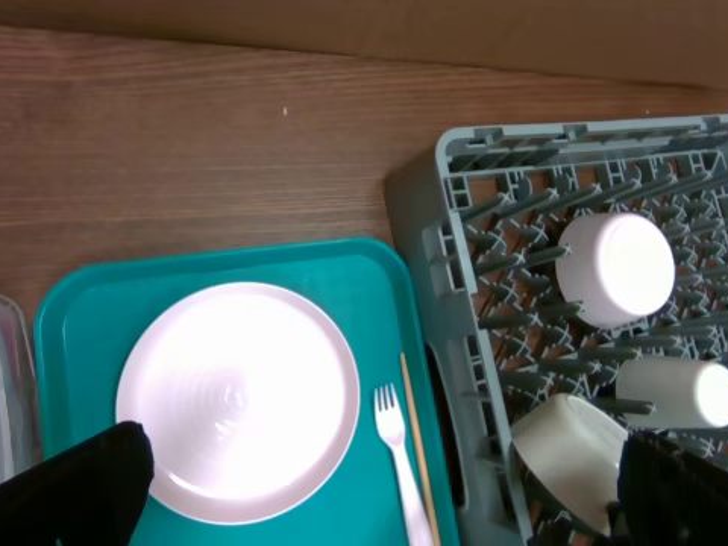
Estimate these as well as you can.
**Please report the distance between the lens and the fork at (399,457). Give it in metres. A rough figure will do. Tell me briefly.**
The depth of the fork at (399,457) is 0.44 m.

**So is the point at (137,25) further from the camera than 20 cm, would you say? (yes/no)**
Yes

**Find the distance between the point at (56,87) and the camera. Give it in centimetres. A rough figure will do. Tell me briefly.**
In this image, the depth of the point at (56,87) is roughly 41 cm.

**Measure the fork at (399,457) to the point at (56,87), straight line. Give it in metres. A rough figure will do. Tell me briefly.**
Going straight from the fork at (399,457) to the point at (56,87) covers 0.42 m.

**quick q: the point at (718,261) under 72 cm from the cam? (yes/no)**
Yes

